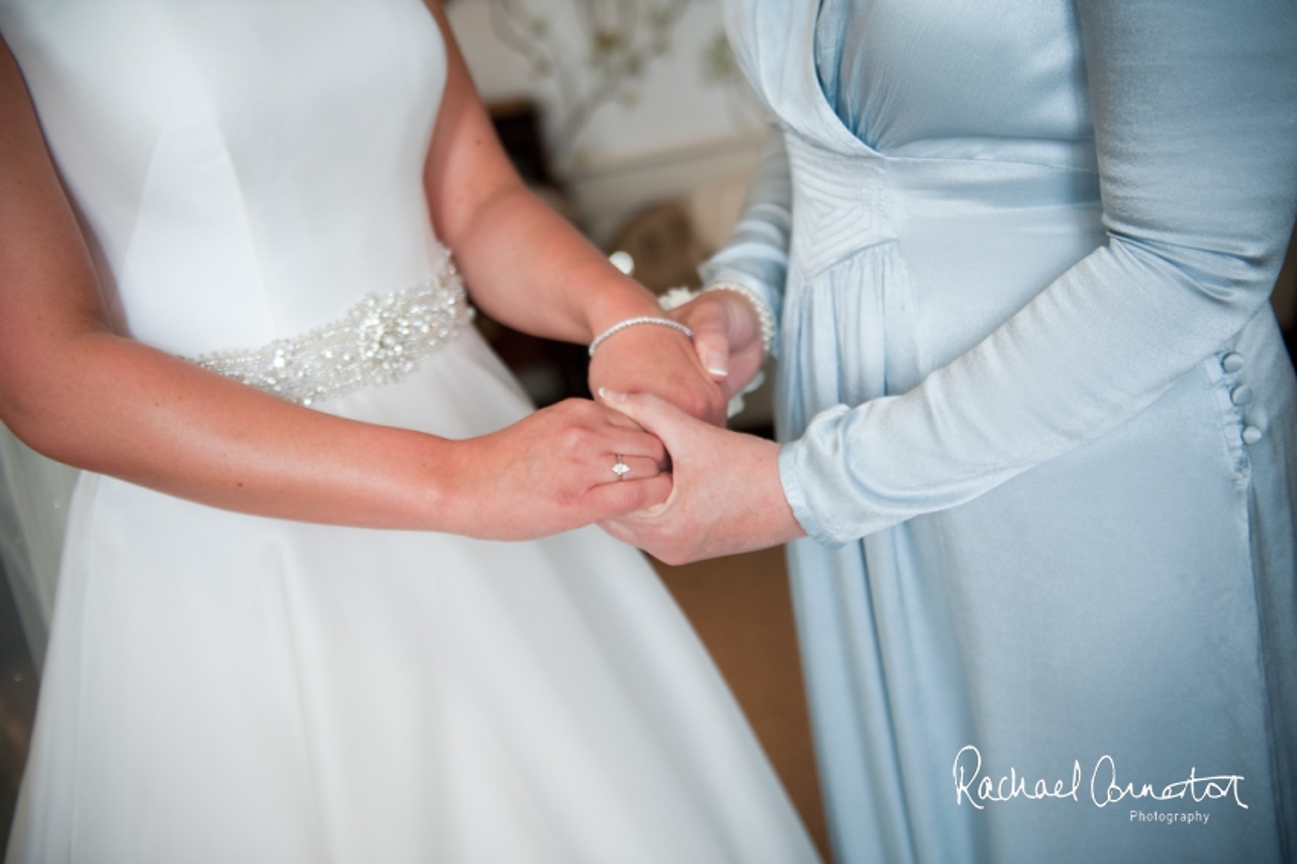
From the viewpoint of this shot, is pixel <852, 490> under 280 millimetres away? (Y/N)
N
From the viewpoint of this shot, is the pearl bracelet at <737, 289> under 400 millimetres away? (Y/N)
N
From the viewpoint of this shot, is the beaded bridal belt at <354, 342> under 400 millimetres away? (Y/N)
N
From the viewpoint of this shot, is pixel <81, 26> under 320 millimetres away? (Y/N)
N
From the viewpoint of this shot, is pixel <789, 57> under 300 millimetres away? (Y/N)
N
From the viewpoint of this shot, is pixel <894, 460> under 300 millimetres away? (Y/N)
N
